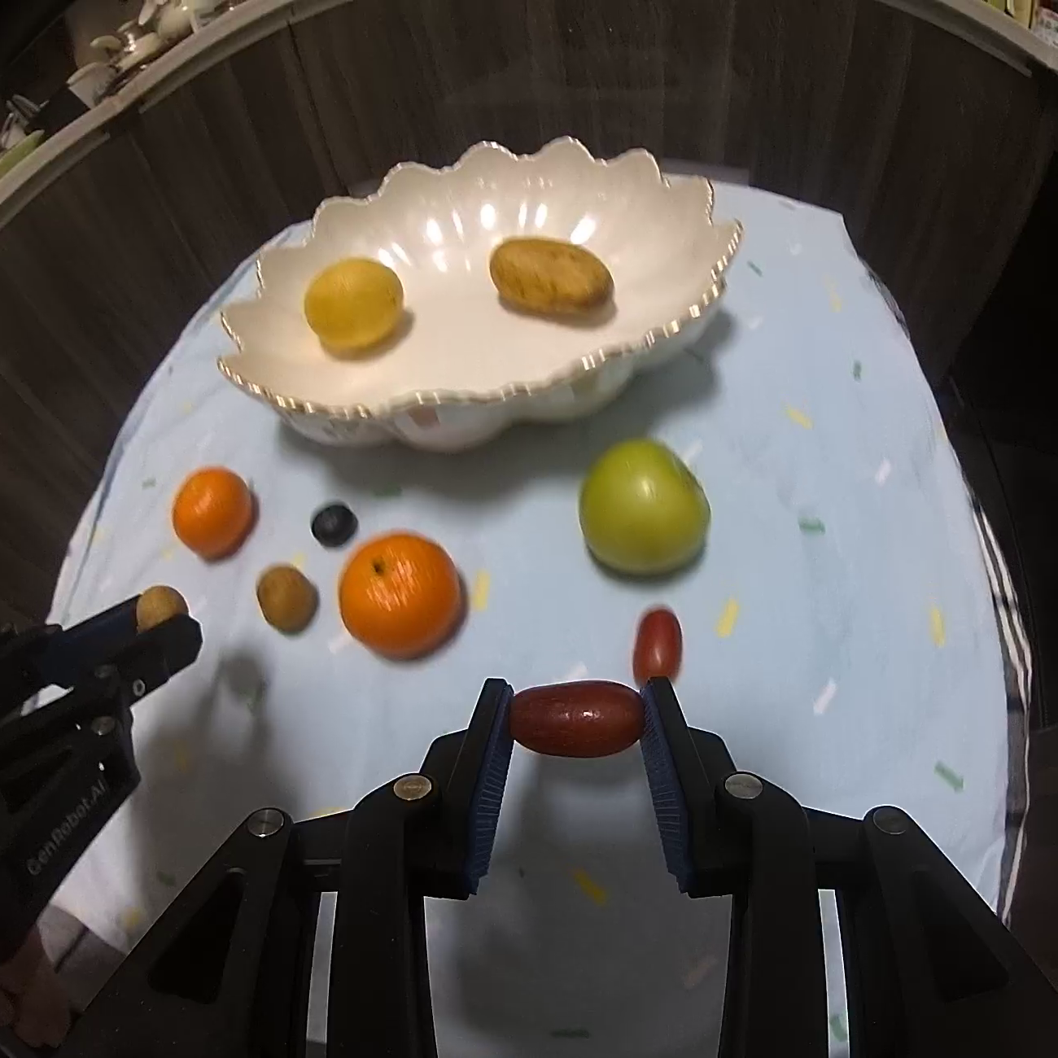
- Suppose the dark red oblong fruit at (588, 718) and the round orange fruit at (398, 589) were shifted, keeping their distances from the camera, so it looked straight through both. Which would be in front, the dark red oblong fruit at (588, 718) or the round orange fruit at (398, 589)?
- The dark red oblong fruit
- If a photographer sorted just the dark red oblong fruit at (588, 718) and the green fruit at (642, 509) into near and far layers, would the dark red oblong fruit at (588, 718) go in the foreground or the background?
- The foreground
- If a divider is placed between the dark red oblong fruit at (588, 718) and the round orange fruit at (398, 589), on which side of it in the image does the round orange fruit at (398, 589) end up, left or right?
- Left
- To bring the round orange fruit at (398, 589) horizontally closer to the dark red oblong fruit at (588, 718), is moving it leftward in the image the wrong way?
- Yes
